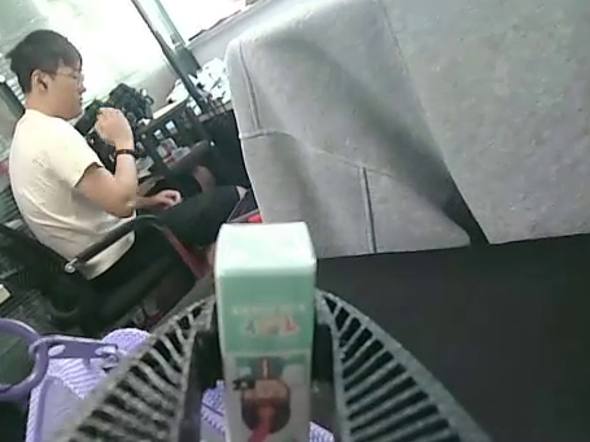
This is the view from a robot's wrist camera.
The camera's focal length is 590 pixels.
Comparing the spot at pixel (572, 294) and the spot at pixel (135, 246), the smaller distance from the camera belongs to the spot at pixel (572, 294).
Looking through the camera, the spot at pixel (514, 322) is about 38 cm away.
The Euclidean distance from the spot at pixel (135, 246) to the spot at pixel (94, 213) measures 14 cm.
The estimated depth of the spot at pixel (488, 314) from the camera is 40 cm.
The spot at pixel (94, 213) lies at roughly 155 cm from the camera.
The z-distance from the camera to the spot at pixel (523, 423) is 31 cm.
